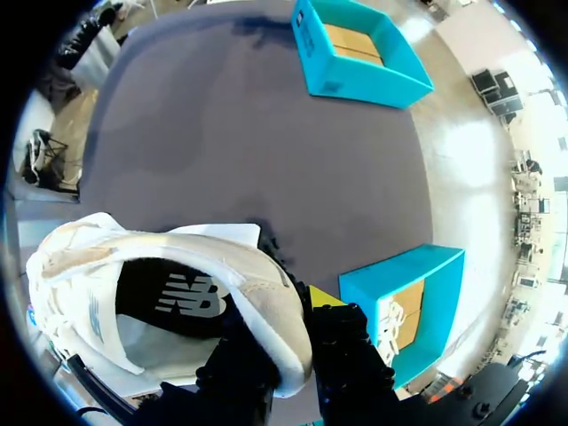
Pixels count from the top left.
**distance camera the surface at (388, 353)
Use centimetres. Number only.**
30.6

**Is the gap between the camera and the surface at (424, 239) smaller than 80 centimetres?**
yes

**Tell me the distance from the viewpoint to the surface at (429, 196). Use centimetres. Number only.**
44.9

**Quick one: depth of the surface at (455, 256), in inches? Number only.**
11.8

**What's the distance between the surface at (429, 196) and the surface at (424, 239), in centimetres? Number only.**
12.6

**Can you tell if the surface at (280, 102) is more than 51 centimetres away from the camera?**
no

